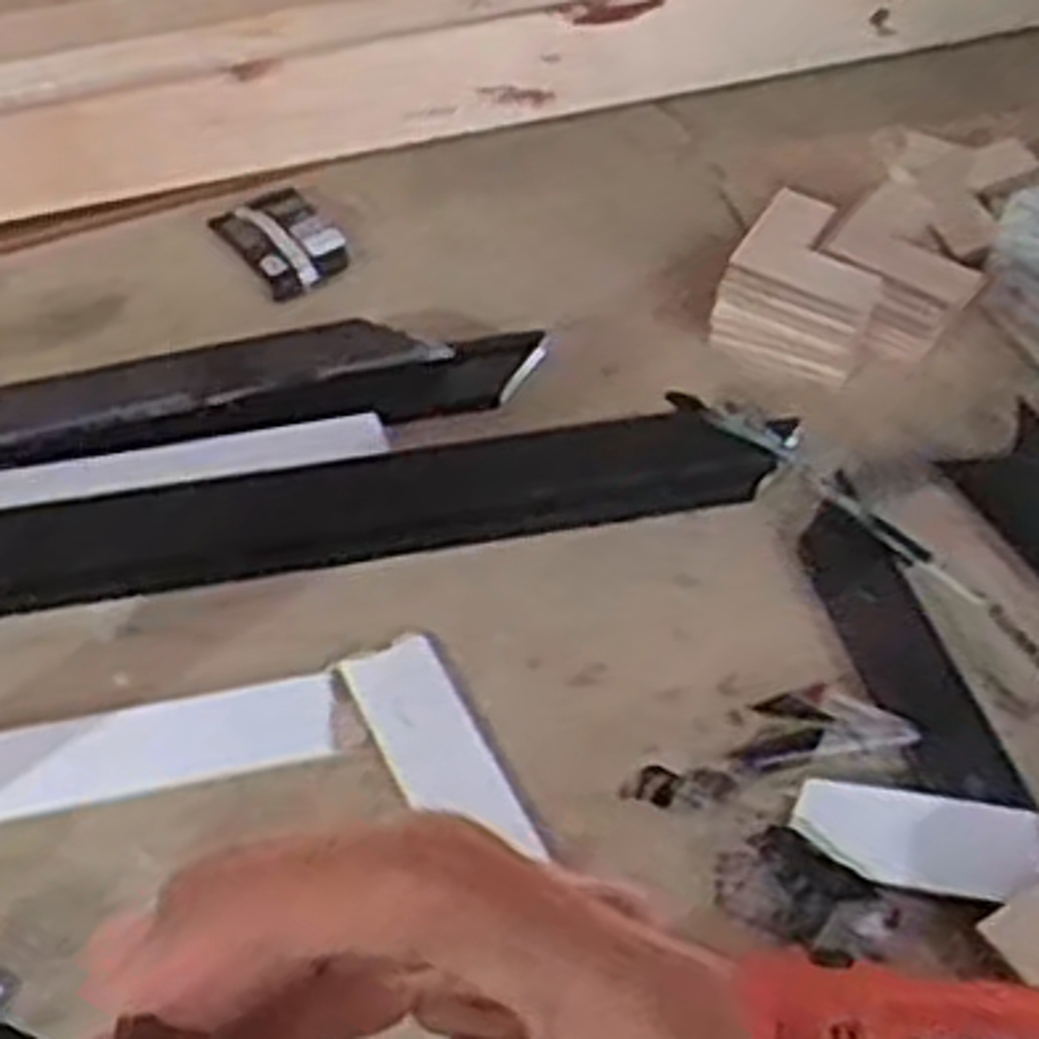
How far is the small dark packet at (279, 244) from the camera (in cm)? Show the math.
Endpoints: (248, 199), (326, 285)
True span ≈ 8.1 cm
Span in the image = √((326 − 248)² + (285 − 199)²) = 116 px
Focal length ≈ 1630 px
Distance from the camera = focal length × true span / span in the image = 1630 × 8.1 / 116 = 113.8 cm
